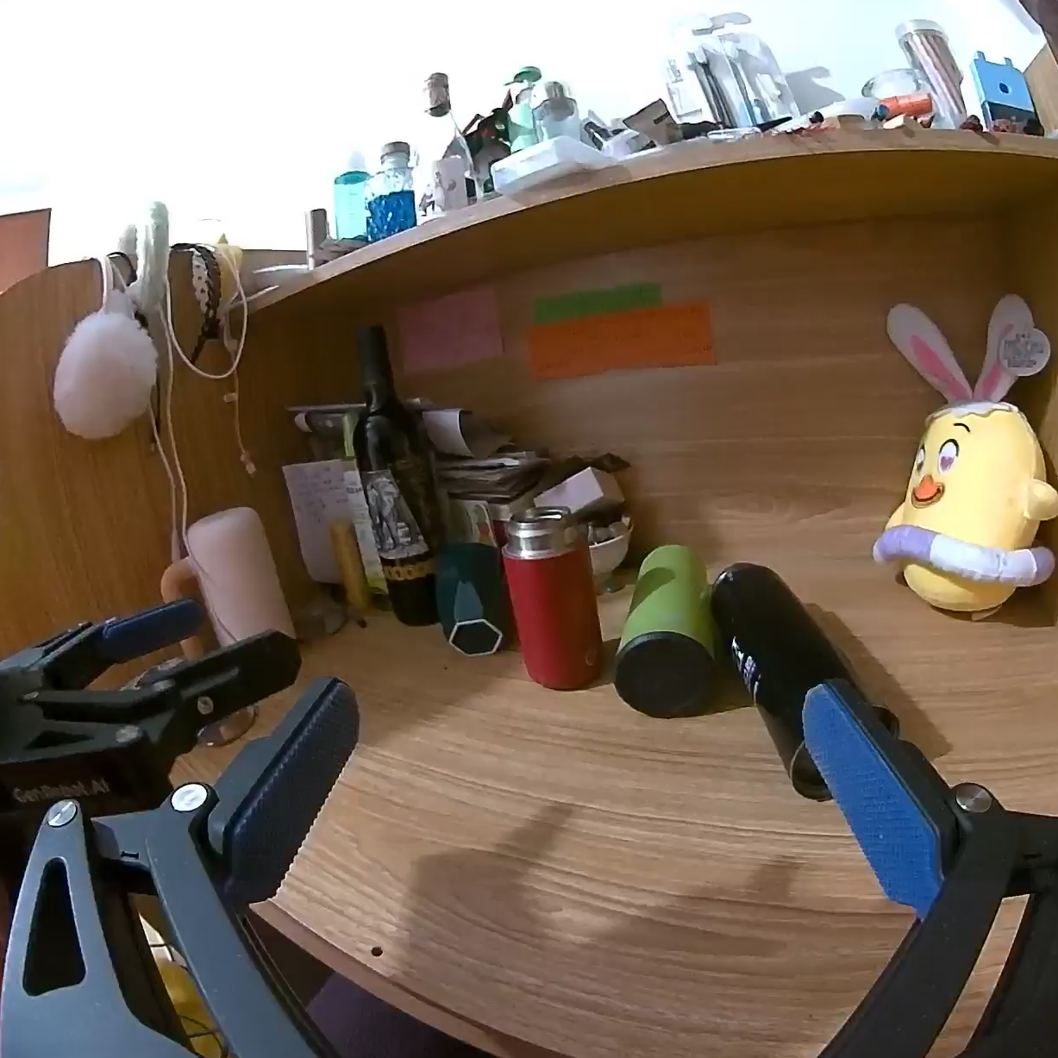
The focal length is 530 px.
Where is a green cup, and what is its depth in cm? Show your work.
Pixel: (666, 649)
Edges: (622, 631), (714, 631)
Apparent size = 714 - 622 = 92 px
Actual size ≈ 6.1 cm
Distance = focal length × actual size / apparent size = 530 × 6.1 / 92 = 35.1 cm
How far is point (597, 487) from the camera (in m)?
0.53
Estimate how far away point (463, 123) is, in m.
0.44
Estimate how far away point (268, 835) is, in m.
0.06
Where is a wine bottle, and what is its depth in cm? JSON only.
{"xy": [389, 443], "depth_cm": 47.2}
